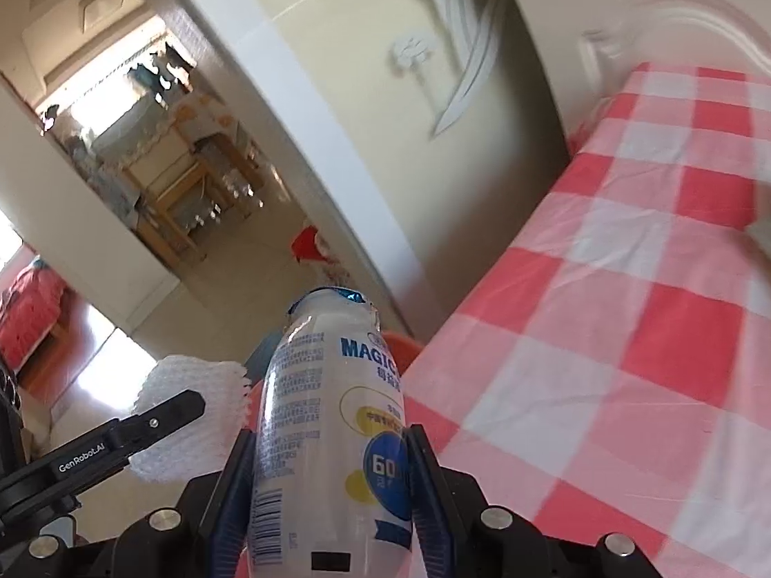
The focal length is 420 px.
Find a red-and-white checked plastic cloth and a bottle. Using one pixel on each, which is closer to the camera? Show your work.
Red-and-white checked plastic cloth: pixel (631, 374), depth ≈ 15.2 cm
Bottle: pixel (331, 499), depth ≈ 9.0 cm
Depths: 9.0 < 15.2
Answer: bottle
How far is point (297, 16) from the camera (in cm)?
32.8
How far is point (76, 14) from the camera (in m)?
2.896
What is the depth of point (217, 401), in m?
0.250
